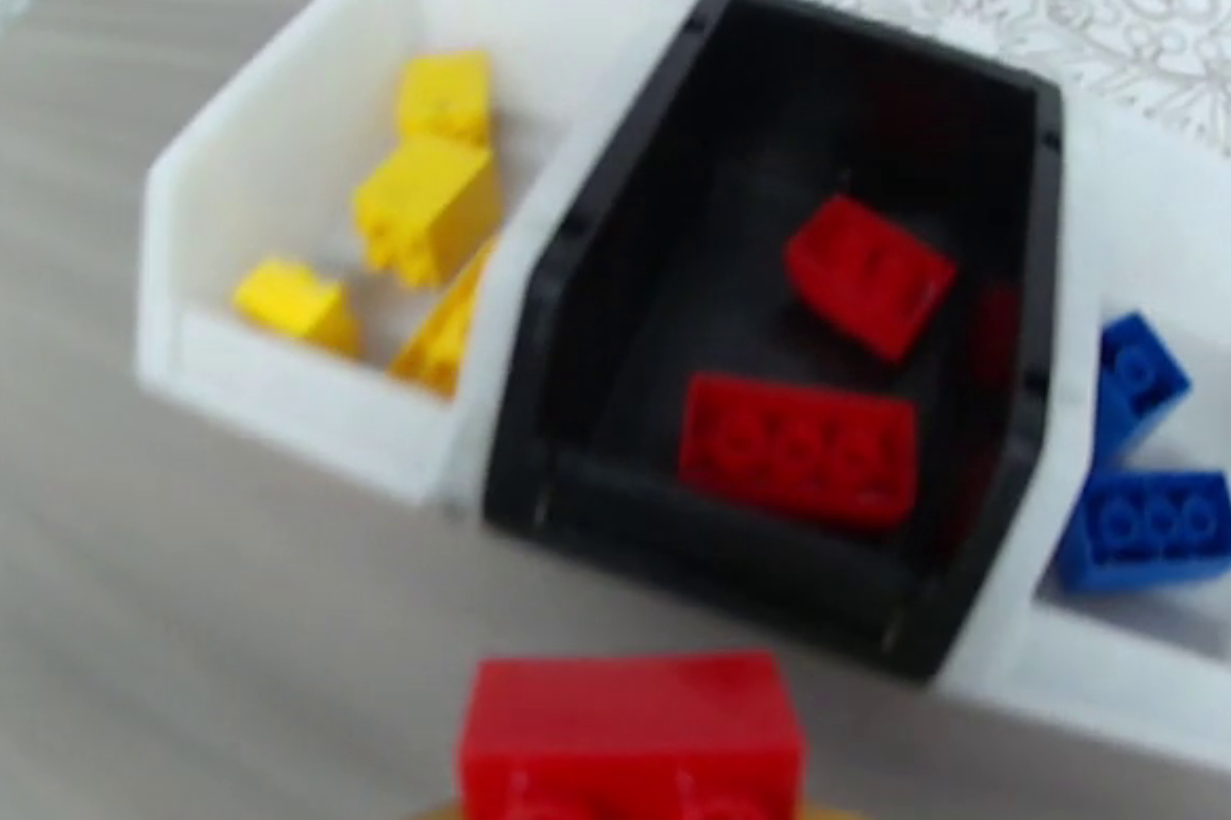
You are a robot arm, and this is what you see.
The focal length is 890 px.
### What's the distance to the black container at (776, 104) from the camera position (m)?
0.282 meters.

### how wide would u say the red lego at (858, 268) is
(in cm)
5.0 centimeters.

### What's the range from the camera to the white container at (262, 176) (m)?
0.254 meters.

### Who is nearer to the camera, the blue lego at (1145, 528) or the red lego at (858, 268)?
The blue lego.

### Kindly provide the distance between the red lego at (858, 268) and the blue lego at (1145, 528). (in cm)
12.1 centimeters.

